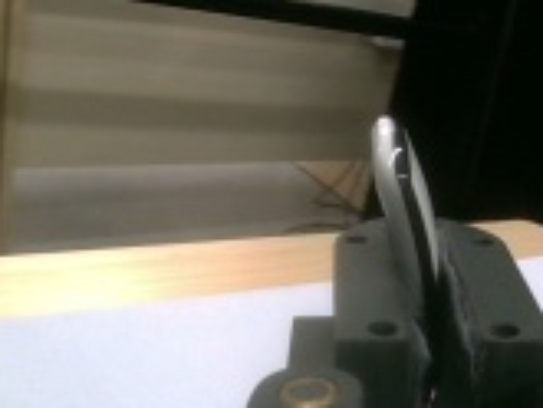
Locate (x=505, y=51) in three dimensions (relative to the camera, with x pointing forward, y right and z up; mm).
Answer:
(1457, 487, 318)

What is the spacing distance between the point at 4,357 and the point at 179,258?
185mm

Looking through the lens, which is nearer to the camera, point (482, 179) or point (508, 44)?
point (508, 44)

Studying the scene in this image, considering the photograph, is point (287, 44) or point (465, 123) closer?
point (465, 123)

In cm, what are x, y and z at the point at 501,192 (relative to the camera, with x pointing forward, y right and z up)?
(161.1, 53.4, 2.7)

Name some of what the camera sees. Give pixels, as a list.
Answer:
- white spoon handle [403, 195]

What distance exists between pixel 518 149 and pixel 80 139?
3.114 ft

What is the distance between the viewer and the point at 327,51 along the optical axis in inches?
70.06

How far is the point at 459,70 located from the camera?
1483 mm

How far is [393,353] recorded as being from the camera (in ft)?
0.251

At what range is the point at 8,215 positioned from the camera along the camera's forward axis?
4.999ft

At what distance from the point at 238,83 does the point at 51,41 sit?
1.428 feet

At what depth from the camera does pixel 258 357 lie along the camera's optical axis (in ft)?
1.384

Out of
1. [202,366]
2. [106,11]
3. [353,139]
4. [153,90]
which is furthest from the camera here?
[353,139]

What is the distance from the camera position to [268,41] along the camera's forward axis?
1.674m

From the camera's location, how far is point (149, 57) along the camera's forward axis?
1.542 metres

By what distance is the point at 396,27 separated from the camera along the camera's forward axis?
4.532 ft

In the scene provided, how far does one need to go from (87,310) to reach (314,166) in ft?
5.105
